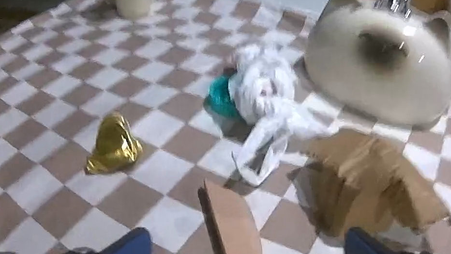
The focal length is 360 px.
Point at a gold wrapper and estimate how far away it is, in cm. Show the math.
Location: (118, 149)
Edge pixels: (109, 172), (127, 121)
Span in pixels = sqrt((127 - 109)^2 + (172 - 121)^2) = 54 px
Real span ≈ 4.5 cm
Depth = focal length * real span / span in pixels = 360 * 4.5 / 54 = 30.0 cm
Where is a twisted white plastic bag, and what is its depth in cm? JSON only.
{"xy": [261, 88], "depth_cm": 30.9}
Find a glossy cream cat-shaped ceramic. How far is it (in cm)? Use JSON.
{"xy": [389, 66], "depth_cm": 32.7}
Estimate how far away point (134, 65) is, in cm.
41.6
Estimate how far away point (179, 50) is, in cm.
44.6
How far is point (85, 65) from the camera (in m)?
0.415
